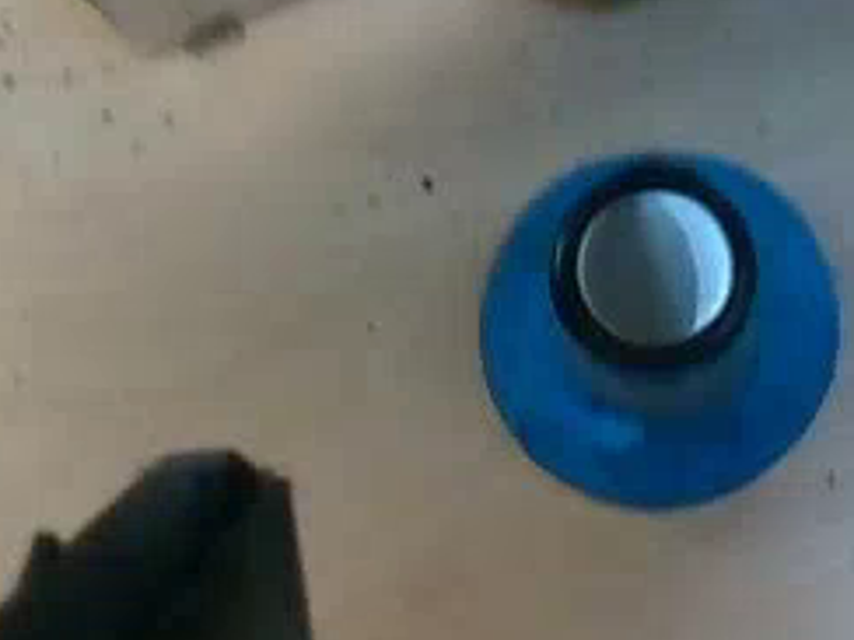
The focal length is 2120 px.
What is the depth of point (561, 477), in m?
0.294
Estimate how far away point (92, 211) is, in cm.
31.1
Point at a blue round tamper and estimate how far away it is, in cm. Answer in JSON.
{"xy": [659, 295], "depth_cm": 24.0}
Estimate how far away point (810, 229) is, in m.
0.311
